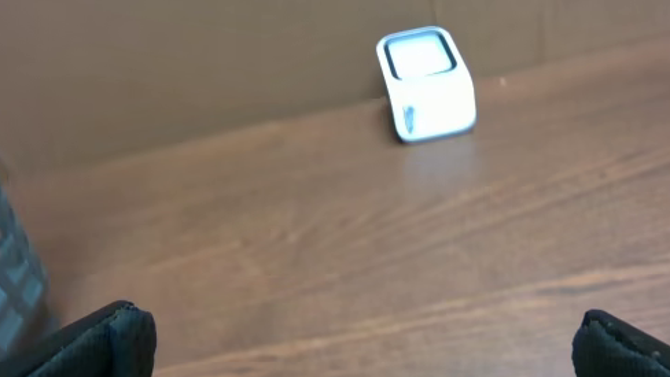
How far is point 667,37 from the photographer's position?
58.3 cm

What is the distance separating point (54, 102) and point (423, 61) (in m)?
0.50

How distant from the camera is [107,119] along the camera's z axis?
0.64 meters

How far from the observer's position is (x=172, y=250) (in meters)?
0.42

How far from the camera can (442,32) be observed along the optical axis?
0.52 metres

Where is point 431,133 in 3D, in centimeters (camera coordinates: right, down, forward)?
(10.6, -6.0, 48.2)

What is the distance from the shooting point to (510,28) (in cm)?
57.9

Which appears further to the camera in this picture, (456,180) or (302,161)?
(302,161)

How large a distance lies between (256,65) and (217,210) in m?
0.23

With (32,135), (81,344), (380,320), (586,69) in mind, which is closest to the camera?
(81,344)

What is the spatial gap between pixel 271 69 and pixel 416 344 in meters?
0.44

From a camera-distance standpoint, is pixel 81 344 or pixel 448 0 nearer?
pixel 81 344

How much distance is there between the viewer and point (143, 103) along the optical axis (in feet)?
2.06

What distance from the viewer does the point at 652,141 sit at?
0.40 metres

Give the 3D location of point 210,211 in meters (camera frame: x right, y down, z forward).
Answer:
(-0.126, 0.023, 0.465)

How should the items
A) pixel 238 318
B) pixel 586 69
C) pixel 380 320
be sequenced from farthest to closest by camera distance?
1. pixel 586 69
2. pixel 238 318
3. pixel 380 320

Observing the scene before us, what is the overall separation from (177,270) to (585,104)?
1.498ft

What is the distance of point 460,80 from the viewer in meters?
0.46

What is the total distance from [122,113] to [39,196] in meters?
0.15

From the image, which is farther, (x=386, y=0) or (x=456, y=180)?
(x=386, y=0)

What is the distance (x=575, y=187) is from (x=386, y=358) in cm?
22.4

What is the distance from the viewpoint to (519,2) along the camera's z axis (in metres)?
0.56

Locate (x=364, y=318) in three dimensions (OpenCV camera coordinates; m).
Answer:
(0.021, 0.089, 0.308)
